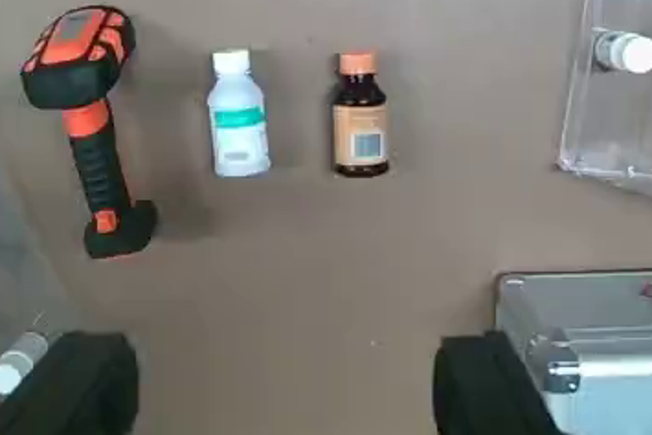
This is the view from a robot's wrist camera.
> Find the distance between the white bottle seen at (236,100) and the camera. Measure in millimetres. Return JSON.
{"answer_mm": 552}
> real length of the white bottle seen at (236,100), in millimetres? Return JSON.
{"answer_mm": 98}
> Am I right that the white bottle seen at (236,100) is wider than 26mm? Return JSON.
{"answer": true}
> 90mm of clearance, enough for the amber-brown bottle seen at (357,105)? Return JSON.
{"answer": true}
